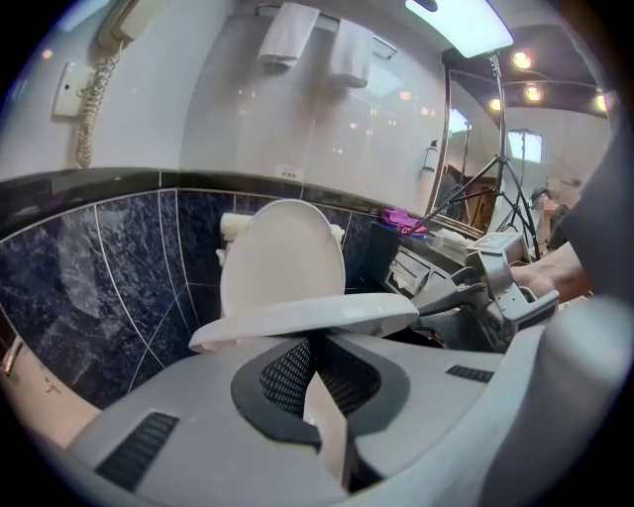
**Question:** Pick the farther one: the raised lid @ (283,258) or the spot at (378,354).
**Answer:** The raised lid @ (283,258)

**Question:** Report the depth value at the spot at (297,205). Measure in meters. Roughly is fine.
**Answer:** Around 0.38m

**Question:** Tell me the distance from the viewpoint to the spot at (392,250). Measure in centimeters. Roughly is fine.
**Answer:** Around 55cm

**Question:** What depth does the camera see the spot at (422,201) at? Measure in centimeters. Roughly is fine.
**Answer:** Around 69cm

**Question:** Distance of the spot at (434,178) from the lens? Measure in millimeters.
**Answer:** Around 652mm

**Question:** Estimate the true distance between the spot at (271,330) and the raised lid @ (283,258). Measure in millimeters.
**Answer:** Around 321mm

